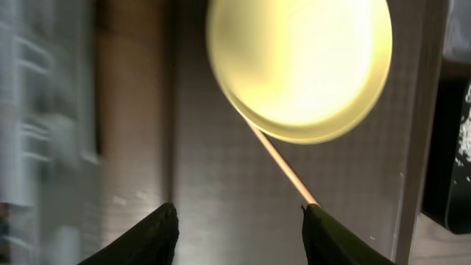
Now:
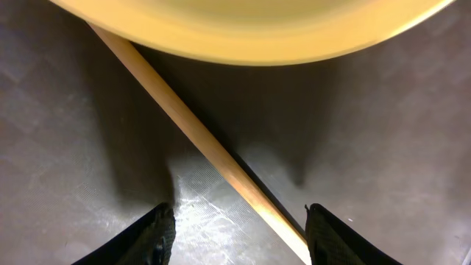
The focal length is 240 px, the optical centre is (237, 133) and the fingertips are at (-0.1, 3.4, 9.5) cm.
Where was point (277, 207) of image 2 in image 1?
[305, 186]
